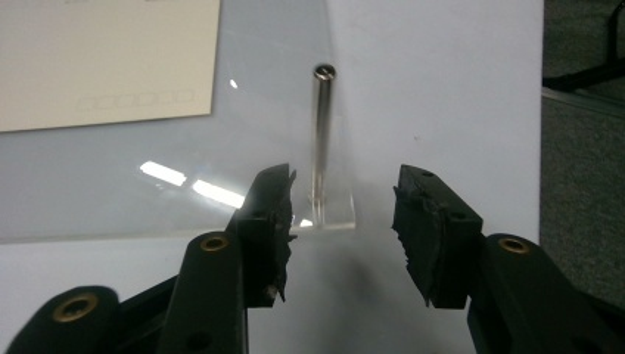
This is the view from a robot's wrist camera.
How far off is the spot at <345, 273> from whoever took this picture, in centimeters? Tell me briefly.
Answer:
Measured from the camera, the spot at <345, 273> is 12.7 centimeters away.
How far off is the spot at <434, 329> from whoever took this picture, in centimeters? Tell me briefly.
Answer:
Measured from the camera, the spot at <434, 329> is 11.6 centimeters away.
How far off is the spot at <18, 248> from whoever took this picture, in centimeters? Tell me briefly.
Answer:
Measured from the camera, the spot at <18, 248> is 13.1 centimeters away.
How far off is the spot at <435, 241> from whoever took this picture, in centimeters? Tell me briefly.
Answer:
Measured from the camera, the spot at <435, 241> is 7.3 centimeters away.
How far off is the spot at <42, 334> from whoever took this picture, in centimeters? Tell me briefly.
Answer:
Measured from the camera, the spot at <42, 334> is 4.9 centimeters away.
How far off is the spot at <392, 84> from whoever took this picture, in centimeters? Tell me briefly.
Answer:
Measured from the camera, the spot at <392, 84> is 18.3 centimeters away.
